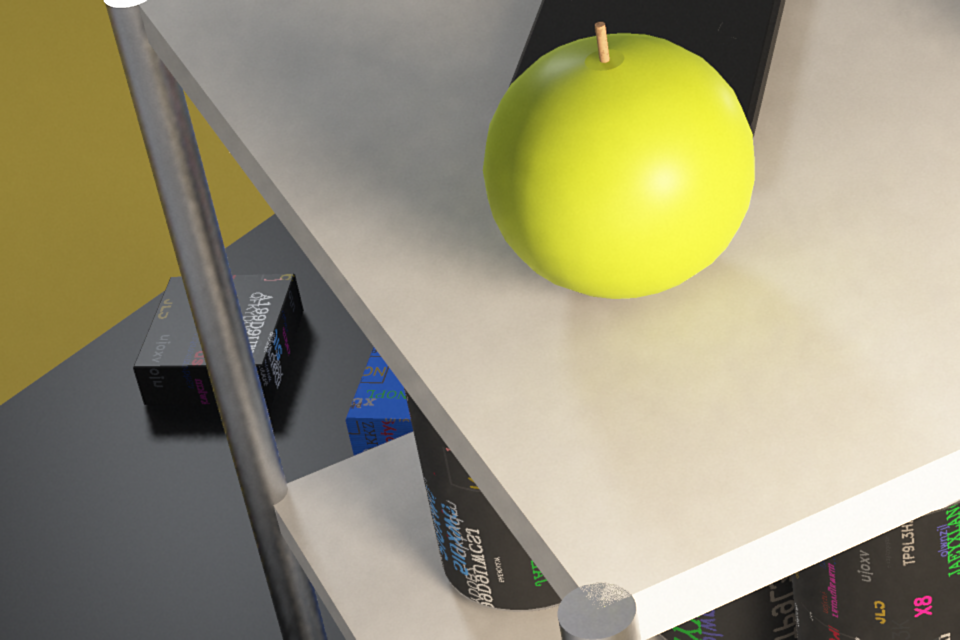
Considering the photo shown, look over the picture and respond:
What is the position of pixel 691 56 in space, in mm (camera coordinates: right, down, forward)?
(53, -66, 591)

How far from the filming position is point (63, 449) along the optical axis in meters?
1.341

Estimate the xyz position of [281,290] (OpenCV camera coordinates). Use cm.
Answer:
(-11.6, -1.7, 138.2)

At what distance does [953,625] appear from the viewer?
2.347ft

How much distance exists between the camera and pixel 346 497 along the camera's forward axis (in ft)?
2.977

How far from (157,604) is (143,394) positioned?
16.8cm

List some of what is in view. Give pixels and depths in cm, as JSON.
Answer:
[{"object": "box", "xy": [178, 349], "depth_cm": 135.1}]

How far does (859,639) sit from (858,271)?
0.160m

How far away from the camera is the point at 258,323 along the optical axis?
1.359 meters

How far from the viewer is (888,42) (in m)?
0.689

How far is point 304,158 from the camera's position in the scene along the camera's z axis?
0.686 metres

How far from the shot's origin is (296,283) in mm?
1397

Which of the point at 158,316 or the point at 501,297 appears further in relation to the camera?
the point at 158,316

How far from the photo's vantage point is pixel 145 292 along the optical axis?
2.670 m

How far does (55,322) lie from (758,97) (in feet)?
6.765

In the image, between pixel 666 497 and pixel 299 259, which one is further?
pixel 299 259

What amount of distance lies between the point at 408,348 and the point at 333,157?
97 millimetres

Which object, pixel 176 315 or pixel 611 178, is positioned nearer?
pixel 611 178
